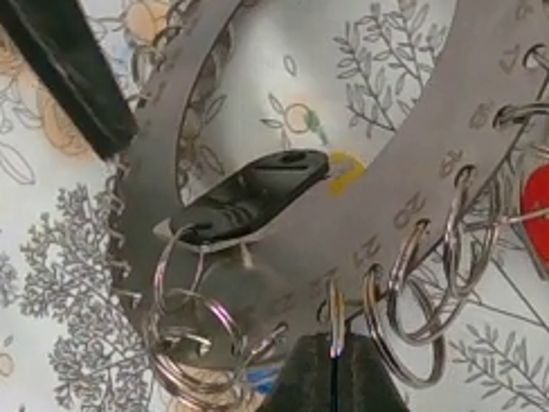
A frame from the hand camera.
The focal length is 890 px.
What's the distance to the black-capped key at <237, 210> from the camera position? The depth is 185mm.
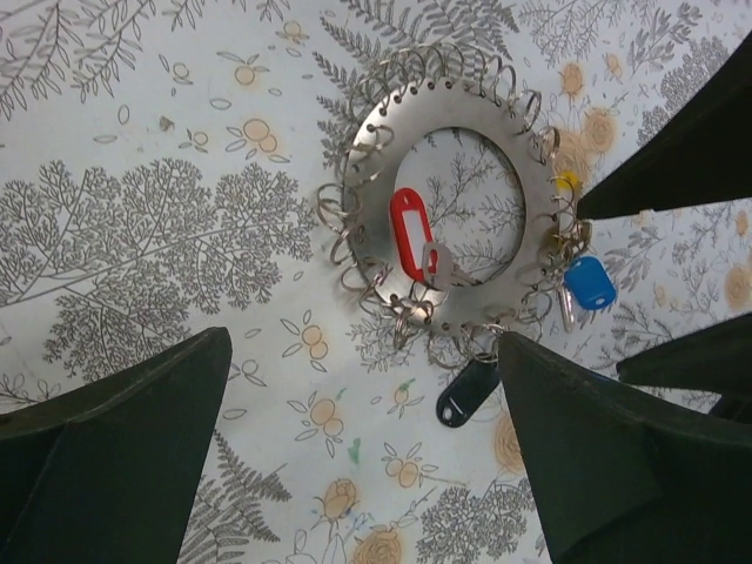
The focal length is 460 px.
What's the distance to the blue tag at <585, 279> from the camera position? The depth is 278mm.
